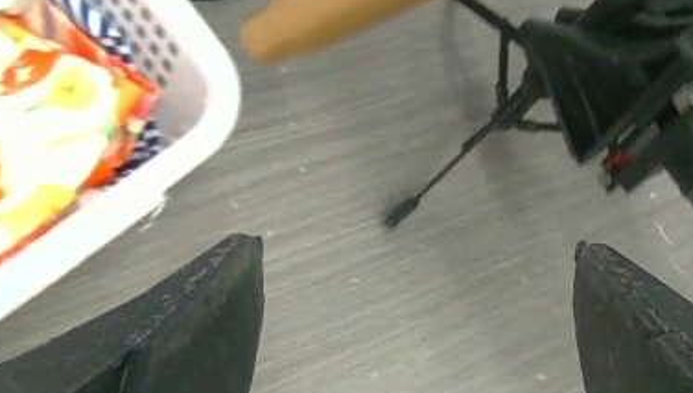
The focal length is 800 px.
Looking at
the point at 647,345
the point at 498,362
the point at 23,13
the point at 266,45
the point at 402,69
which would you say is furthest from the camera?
the point at 402,69

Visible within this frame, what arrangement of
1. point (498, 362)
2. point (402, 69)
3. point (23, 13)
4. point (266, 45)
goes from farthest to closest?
point (402, 69) > point (498, 362) > point (23, 13) > point (266, 45)

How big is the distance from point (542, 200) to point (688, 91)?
19.6 centimetres

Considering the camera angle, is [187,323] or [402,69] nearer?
[187,323]

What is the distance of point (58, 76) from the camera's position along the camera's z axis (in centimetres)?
36.7

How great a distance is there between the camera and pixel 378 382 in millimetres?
439

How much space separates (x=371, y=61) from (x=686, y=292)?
0.248 m

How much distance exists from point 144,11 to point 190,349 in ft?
0.970

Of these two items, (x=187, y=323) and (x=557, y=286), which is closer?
(x=187, y=323)

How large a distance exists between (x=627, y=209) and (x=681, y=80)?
21.2cm

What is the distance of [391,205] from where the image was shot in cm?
46.9

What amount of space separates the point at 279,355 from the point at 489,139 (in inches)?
7.23

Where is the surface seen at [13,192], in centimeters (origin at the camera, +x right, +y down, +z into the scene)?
(-14.1, -0.2, 35.6)

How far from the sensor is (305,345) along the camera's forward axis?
43.7 centimetres

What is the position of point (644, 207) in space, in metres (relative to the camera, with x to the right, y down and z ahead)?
(0.195, 0.007, 0.504)

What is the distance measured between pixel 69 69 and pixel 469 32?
0.255 m

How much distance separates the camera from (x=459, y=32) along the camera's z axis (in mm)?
512

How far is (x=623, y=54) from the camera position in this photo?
33.2 cm

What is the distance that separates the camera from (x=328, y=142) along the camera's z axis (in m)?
0.472

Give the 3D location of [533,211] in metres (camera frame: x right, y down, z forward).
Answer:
(0.117, 0.009, 0.487)

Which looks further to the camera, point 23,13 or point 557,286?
point 557,286

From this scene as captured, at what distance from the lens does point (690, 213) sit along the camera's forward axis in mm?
510

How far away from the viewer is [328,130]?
1.556 ft
